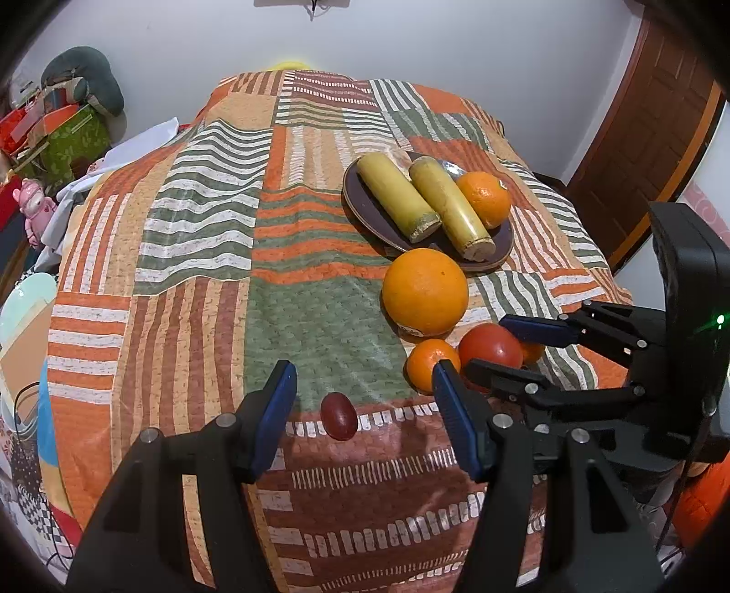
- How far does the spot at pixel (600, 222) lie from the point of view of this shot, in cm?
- 147.0 cm.
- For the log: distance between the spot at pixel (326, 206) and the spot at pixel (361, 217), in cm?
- 4.2 cm.
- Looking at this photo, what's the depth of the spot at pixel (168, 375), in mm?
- 147 mm.
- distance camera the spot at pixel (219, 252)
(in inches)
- 8.1 in.
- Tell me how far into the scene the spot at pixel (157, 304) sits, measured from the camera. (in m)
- 0.182 m.
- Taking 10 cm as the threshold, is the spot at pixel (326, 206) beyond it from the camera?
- Yes.
